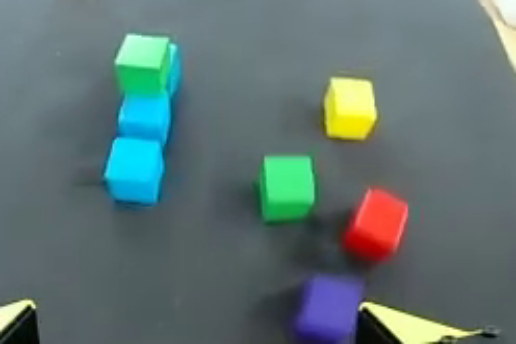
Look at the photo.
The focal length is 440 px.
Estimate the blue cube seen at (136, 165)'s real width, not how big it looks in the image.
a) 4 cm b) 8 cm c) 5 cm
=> a
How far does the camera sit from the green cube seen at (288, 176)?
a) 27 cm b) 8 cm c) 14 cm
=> a
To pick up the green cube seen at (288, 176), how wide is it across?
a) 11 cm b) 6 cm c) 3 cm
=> c
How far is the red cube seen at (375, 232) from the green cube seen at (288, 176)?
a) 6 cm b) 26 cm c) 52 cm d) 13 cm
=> a
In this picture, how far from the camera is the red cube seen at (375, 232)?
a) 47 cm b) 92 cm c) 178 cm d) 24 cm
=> d
